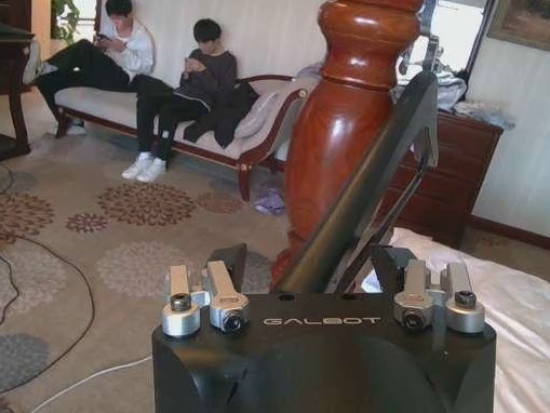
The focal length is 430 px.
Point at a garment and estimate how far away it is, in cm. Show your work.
Position in the image: (205, 85)
Endpoints: (199, 101), (217, 56)
Size in the image = √((217 - 199)² + (101 - 56)²) = 48 px
Physical size ≈ 39.1 cm
Distance = focal length × physical size / size in the image = 430 × 39.1 / 48 = 350.3 cm
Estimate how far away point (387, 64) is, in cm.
29.3
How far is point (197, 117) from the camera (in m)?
3.080
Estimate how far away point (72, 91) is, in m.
3.174
